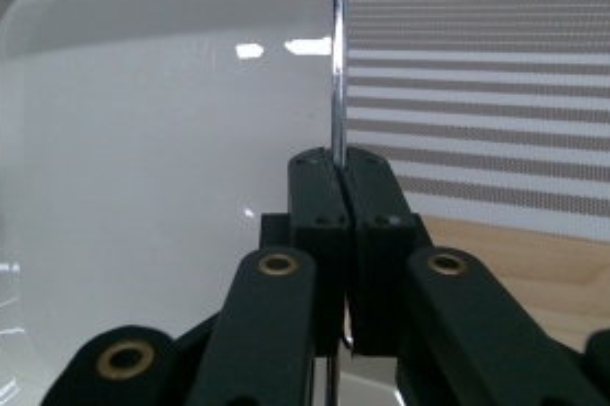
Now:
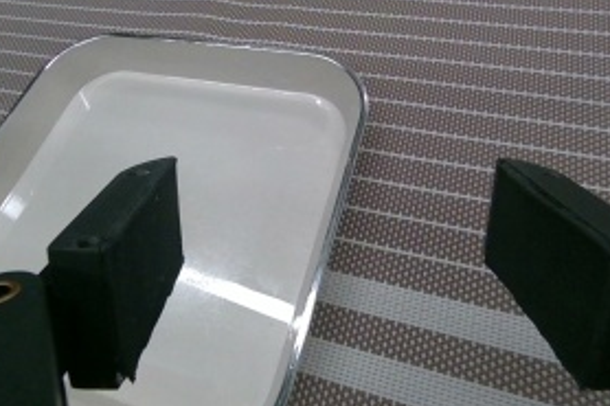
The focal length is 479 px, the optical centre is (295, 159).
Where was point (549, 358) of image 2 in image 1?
[472, 60]
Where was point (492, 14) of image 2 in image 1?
out of view
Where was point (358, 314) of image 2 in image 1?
[392, 60]
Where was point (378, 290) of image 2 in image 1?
[401, 53]
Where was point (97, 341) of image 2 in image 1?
on the gripper
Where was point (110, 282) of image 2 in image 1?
on the gripper
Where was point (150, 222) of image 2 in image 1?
on the gripper
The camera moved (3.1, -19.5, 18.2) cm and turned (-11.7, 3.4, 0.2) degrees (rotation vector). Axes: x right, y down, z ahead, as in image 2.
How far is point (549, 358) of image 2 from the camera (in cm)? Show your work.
Match in image 1: (472, 60)
Lens distortion: small
With the camera's turn undone = (472, 60) rotated by (11.7, -3.4, -0.2) degrees = (450, -45)
Shift in y = -45 − 358 = -403 px
Pixels from centre = -45 − 159 = -204 px
Depth = (focal length × move down − pixels from centre × move ahead) / shift = (479 × (-19.5) − (-204) × 18.2) / (-403) = (-9340.5 − (-3712.8)) / (-403) = -5627.7 / (-403) = 14.0 cm
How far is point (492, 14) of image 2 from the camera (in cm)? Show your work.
Match in image 1: out of view, so can't triangulate
Depth ≈ 21.5 cm
